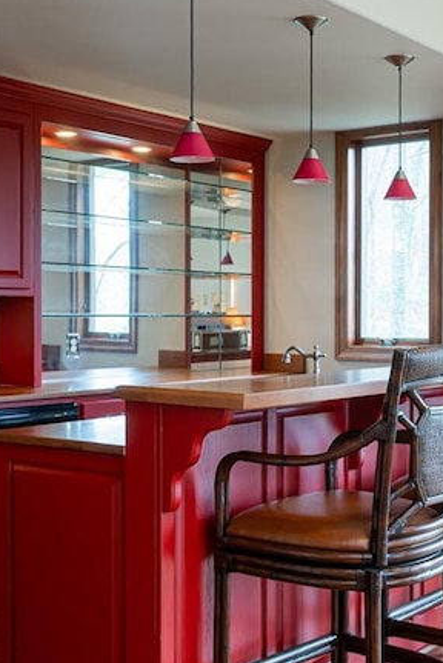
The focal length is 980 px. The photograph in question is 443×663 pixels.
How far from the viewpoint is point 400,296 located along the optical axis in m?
5.67

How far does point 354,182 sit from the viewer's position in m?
5.83

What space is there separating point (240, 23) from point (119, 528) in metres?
2.04

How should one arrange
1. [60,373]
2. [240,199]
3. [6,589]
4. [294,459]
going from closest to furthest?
[294,459] → [6,589] → [60,373] → [240,199]

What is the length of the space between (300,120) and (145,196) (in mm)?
969

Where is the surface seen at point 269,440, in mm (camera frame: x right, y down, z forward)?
(136, 306, 2737)

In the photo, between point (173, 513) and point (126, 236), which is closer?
point (173, 513)

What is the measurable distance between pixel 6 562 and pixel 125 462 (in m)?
0.59

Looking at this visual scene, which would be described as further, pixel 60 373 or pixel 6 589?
pixel 60 373

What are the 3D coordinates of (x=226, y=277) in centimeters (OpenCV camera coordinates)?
(4, -33, 602)

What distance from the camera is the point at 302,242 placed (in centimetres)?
604

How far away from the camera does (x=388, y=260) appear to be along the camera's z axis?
18.7 feet

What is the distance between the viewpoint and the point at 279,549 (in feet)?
7.69

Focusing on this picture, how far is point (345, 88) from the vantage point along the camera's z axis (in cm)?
471

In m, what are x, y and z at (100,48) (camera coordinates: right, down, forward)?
(-0.49, -1.16, 4.10)

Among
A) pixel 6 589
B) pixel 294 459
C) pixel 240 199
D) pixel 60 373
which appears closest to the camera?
pixel 294 459

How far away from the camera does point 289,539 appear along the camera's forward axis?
2.32 metres

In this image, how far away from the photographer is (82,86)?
4818 mm

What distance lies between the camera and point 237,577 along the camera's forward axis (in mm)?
2629

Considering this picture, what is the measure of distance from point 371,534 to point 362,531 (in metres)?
0.03

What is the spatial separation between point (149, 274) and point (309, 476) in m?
2.85

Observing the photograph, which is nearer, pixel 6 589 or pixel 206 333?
pixel 6 589

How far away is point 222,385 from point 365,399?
2.77ft
